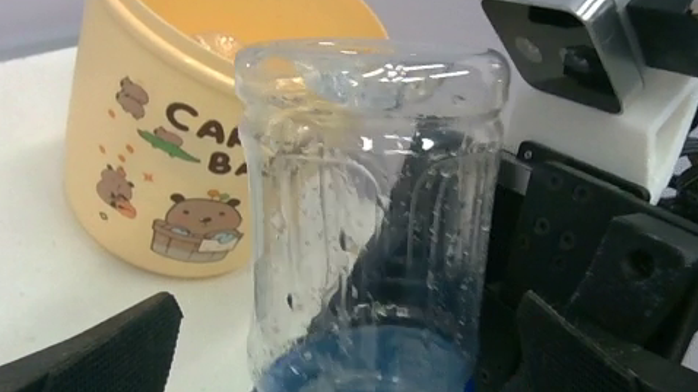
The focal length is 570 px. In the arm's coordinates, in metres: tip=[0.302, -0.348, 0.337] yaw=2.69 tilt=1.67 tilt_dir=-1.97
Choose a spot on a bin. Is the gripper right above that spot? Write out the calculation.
Bin: at (116, 104)
Going straight down, the gripper lands at: (332, 345)
Gap right in the picture ≈ -0.114 m
Gap up in the picture ≈ 0.261 m
Picture right, in the arm's axes = (cos(yaw), sin(yaw)) = (cos(2.69), sin(2.69)) = (-0.900, 0.436)
Picture up, in the arm's axes = (-sin(yaw), cos(yaw)) = (-0.436, -0.900)
Move = gap right · picture right + gap up · picture up = -0.114 · (-0.900, 0.436) + 0.261 · (-0.436, -0.900) = (-0.011, -0.285) m
New position = tip + move = (0.302, -0.348) + (-0.011, -0.285) = (0.291, -0.633) m
Distance to move = √((-0.011)² + (-0.285)²) = 0.285 m
Lined up (within 0.02 m)? 0.285 ≥ 0.02, so no
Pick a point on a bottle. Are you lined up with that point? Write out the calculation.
Bottle: at (364, 219)
Going straight down, the gripper lands at: (332, 345)
Gap right in the picture ≈ -0.006 m, ignoring height (the point only appears right of the landing spot because of the viewpoint)
Gap up in the picture ≈ 0.017 m
Picture right, in the arm's axes = (cos(yaw), sin(yaw)) = (cos(2.69), sin(2.69)) = (-0.900, 0.436)
Picture up, in the arm's axes = (-sin(yaw), cos(yaw)) = (-0.436, -0.900)
Move = gap right · picture right + gap up · picture up = -0.006 · (-0.900, 0.436) + 0.017 · (-0.436, -0.900) = (-0.002, -0.018) m
New position = tip + move = (0.302, -0.348) + (-0.002, -0.018) = (0.300, -0.366) m
Distance to move = √((-0.002)² + (-0.018)²) = 0.018 m
Lined up (within 0.02 m)? 0.018 < 0.02, so yes
